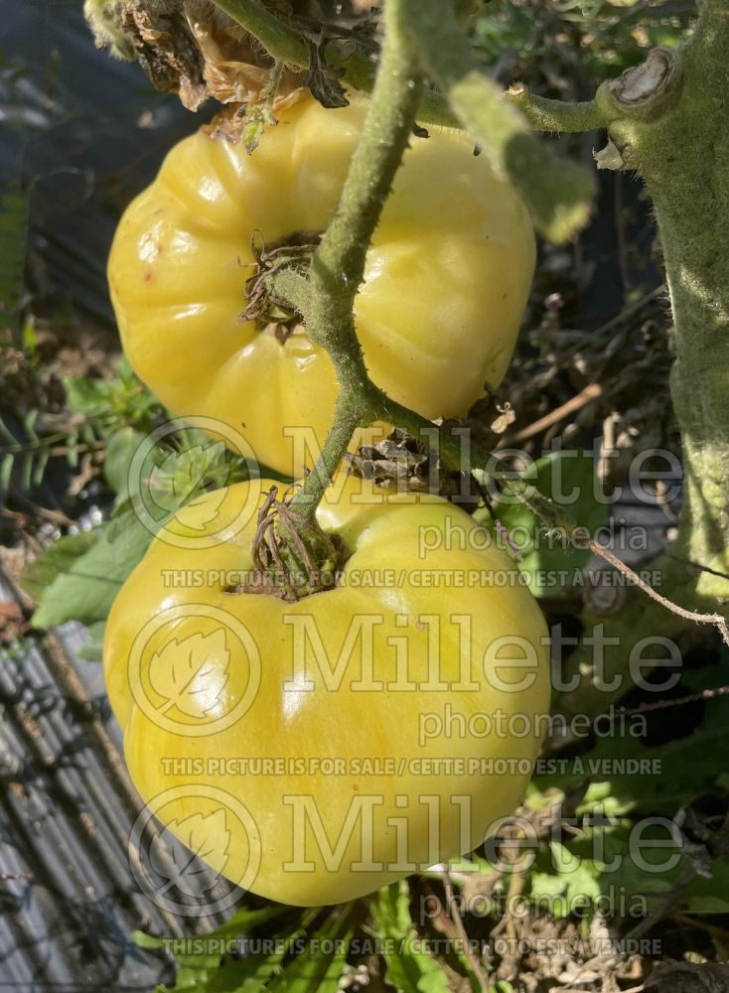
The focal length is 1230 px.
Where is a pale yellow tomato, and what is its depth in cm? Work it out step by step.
Pixel: (328, 693)
Opposite edges: (110, 693), (548, 693)
Apparent span = 548 - 110 = 438 px
Physical span ~ 9.2 cm
Depth = focal length * physical span / apparent span = 1230 * 9.2 / 438 = 25.8 cm
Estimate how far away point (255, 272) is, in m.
0.300
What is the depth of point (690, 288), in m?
0.258
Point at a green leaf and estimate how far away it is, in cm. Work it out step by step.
Pixel: (537, 537)
Opposite edges: (537, 596), (572, 451)
Apparent span = sqrt((572 - 537)**2 + (596 - 451)**2) = 149 px
Physical span ~ 4.1 cm
Depth = focal length * physical span / apparent span = 1230 * 4.1 / 149 = 33.8 cm
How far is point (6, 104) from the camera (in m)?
0.440
